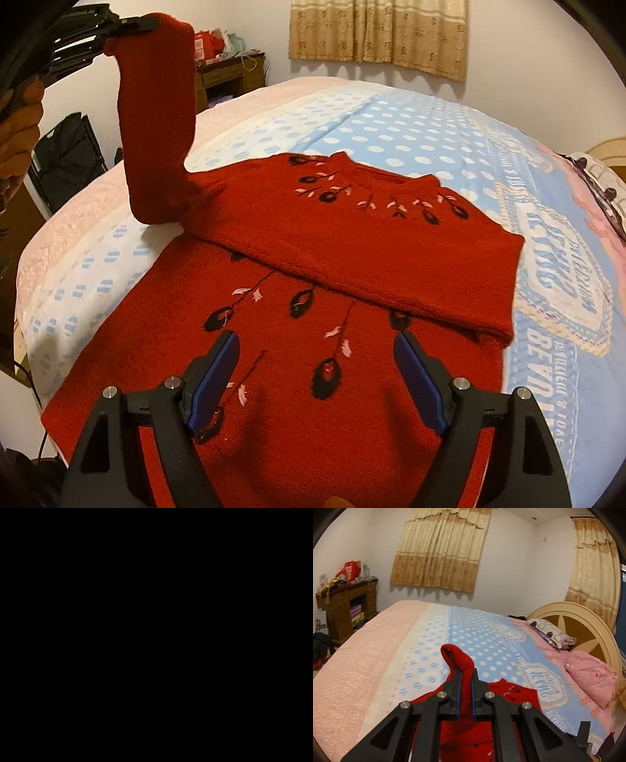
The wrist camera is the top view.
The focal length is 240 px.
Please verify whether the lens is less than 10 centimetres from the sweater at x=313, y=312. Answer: No
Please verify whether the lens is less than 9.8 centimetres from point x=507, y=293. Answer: No
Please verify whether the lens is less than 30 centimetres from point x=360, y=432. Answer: Yes
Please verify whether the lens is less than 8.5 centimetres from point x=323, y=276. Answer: No
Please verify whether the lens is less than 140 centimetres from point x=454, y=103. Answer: Yes
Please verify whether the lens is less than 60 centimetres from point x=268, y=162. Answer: Yes
